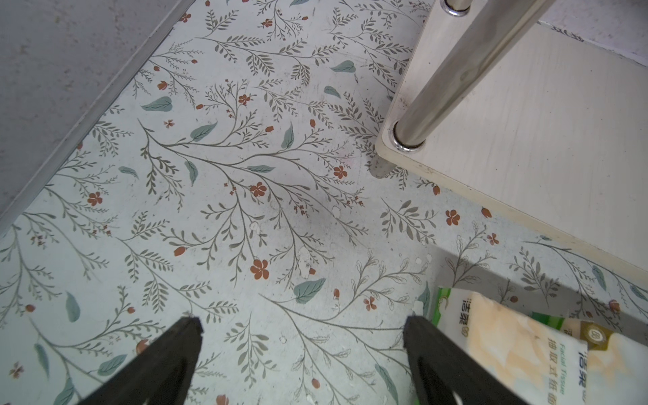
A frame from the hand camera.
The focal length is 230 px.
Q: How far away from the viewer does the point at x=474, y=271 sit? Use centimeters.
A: around 22.6 centimeters
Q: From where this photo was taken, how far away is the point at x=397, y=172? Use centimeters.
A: around 24.9 centimeters
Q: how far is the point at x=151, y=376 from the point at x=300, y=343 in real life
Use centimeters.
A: around 16.0 centimeters
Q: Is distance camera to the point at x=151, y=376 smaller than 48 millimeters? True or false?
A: false
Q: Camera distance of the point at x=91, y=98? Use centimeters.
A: around 29.5 centimeters
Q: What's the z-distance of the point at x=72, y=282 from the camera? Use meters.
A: around 0.204 meters
